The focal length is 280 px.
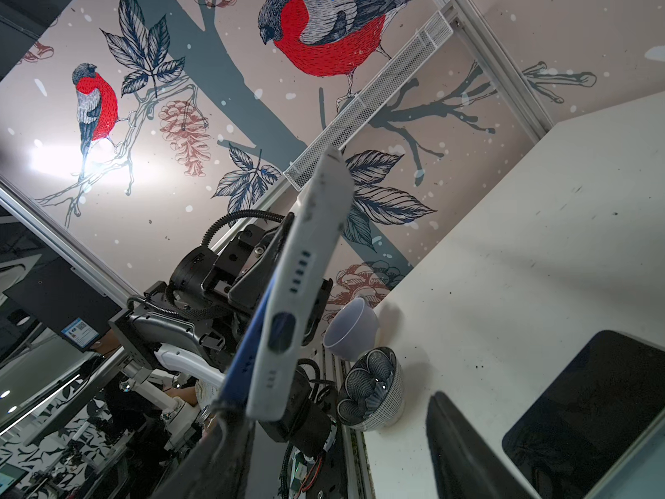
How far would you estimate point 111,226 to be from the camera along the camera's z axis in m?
0.707

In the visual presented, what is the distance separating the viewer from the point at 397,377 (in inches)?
14.42

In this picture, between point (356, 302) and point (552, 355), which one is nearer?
point (552, 355)

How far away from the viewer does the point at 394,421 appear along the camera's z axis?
381 millimetres

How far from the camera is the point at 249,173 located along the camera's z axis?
703 millimetres

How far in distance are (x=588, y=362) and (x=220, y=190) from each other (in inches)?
28.53

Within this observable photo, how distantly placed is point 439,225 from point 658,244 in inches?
18.40

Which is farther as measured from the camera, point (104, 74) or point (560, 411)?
point (104, 74)

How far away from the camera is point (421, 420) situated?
1.178 feet

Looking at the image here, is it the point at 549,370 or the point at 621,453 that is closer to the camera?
the point at 621,453

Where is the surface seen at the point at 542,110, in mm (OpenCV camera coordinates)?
(516, -320, 662)

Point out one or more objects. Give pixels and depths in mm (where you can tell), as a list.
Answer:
- patterned bowl [372, 388]: 442 mm
- blue strip [246, 358]
- pale grey phone case [303, 276]: 68 mm

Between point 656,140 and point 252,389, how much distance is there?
23.49 inches

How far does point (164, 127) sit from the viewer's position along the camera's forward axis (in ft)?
2.216

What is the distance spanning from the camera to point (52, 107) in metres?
0.658

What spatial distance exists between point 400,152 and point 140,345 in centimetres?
65.4

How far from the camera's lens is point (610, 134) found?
0.462 m

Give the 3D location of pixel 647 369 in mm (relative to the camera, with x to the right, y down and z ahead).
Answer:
(251, 90, 215)
